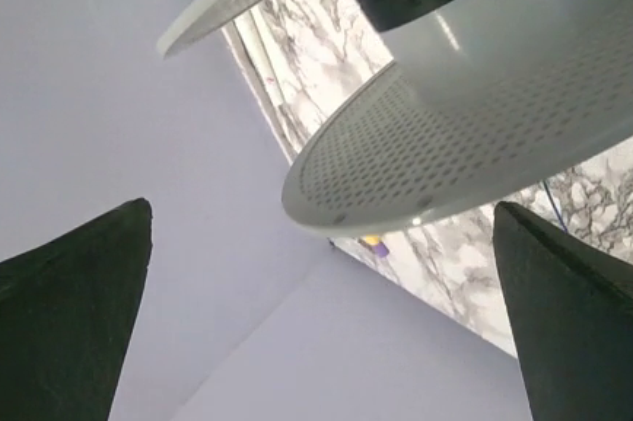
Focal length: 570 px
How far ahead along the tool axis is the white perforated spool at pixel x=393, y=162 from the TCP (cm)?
1.6

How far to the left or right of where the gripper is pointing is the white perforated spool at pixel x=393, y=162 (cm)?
right by 1.9

